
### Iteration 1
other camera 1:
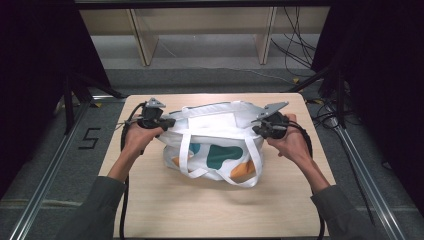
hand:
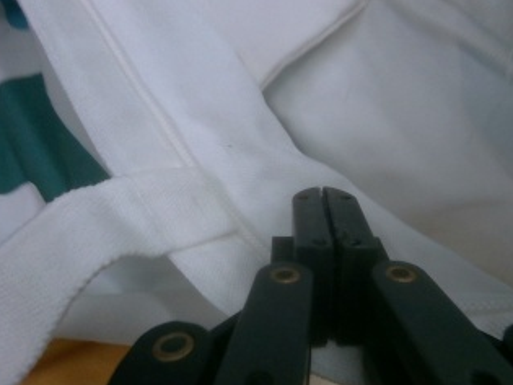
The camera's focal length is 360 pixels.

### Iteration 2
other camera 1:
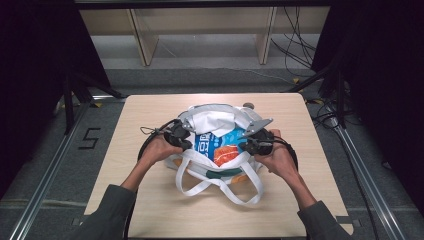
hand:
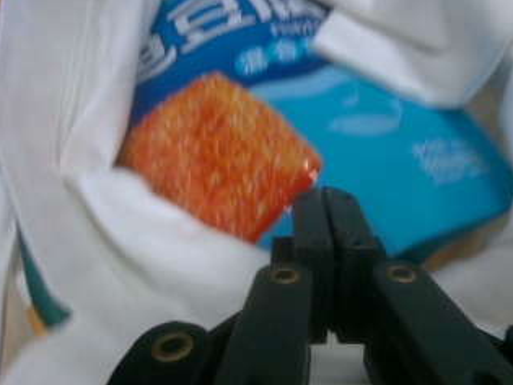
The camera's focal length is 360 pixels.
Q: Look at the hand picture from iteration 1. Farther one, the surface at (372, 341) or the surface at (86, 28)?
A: The more distant is the surface at (86, 28).
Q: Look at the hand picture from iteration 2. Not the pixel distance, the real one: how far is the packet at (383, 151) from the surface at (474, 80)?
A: Roughly 5.3 centimeters in a straight line.
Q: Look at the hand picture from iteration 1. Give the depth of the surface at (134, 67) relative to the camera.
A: Depth: 13.6 centimeters.
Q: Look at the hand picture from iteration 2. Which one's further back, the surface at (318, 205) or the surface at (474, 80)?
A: The surface at (474, 80), it's more distant.
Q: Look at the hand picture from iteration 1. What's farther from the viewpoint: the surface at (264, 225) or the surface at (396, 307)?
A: That's the surface at (264, 225).
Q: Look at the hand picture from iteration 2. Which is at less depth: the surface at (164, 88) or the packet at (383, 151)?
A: The closer one is the packet at (383, 151).
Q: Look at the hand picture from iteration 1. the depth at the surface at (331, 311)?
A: 7.7 centimeters, roughly.
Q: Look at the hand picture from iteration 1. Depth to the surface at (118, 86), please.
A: It's 13.4 centimeters away.
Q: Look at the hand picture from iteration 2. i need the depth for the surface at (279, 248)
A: 8.6 centimeters.
